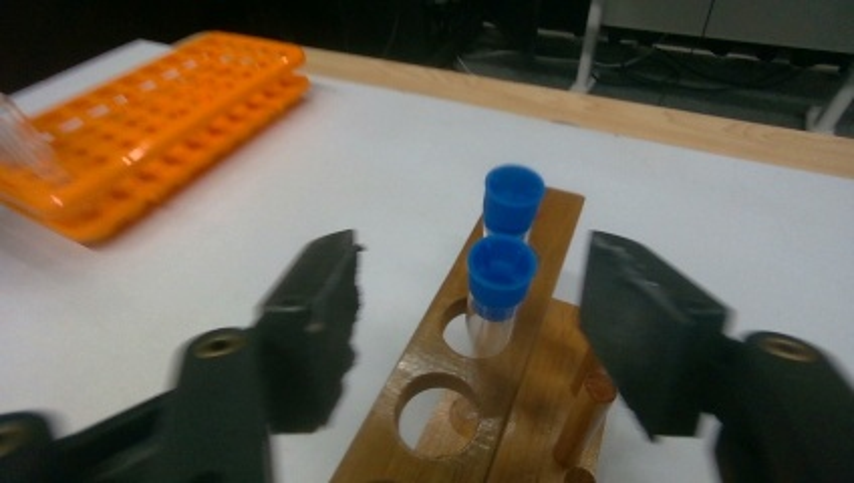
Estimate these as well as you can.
1. From this vantage point, how far off is the blue cap seen at (502,258) (meters)? Roughly is fine. Reply in plain English.
In camera coordinates, the blue cap seen at (502,258) has a depth of 0.11 m.
